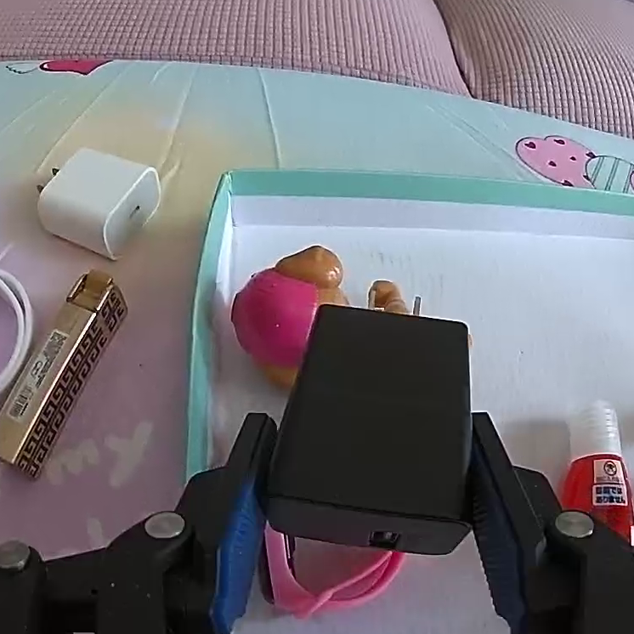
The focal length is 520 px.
Question: The black charger near (376, 428) — how wide is it in reality (cm)? Roughly is fine. Digits only.
Answer: 4

Question: The gold harmonica near (41, 398) to the black charger near (376, 428), how far (cm)? Roughly is fine. Digits only.
Answer: 12

